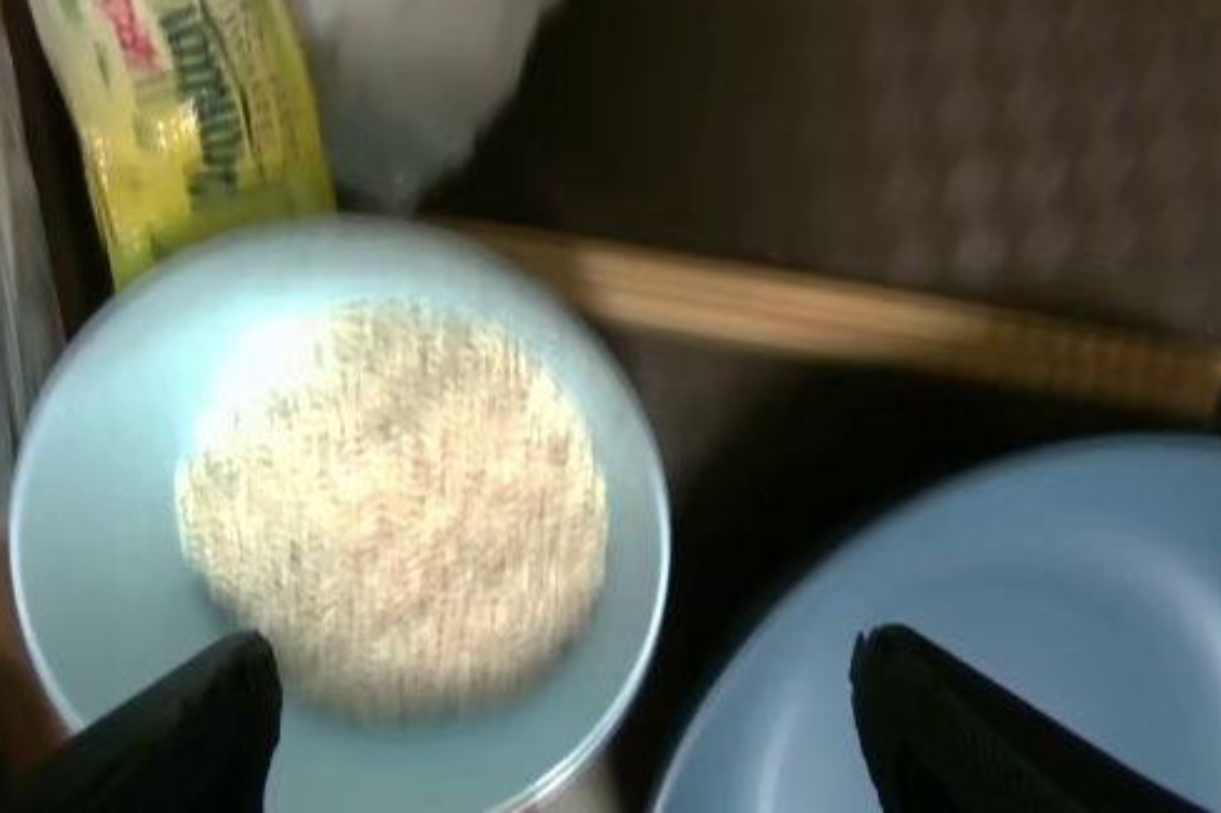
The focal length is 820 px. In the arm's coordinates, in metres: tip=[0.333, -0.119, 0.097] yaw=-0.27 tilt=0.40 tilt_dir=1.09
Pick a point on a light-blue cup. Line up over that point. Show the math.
Light-blue cup: pixel (121, 616)
Spot straight below the gripper: (531, 511)
Error right in the picture ~ -0.085 m
Error up in the picture ~ -0.019 m
Picture right, in the arm's axes = (cos(yaw), sin(yaw)) = (cos(-0.27), sin(-0.27)) = (0.964, -0.267)
Picture up, in the arm's axes = (-sin(yaw), cos(yaw)) = (0.267, 0.964)
Move = error right * picture right + error up * picture up = -0.085 * (0.964, -0.267) + (-0.019) * (0.267, 0.964) = (-0.087, 0.004) m
New position = tip + move = (0.333, -0.119) + (-0.087, 0.004) = (0.246, -0.115) m
Distance to move = sqrt((-0.087)**2 + 0.004**2) = 0.087 m
Already lined up (within 0.02 m)? 0.087 >= 0.02, so no
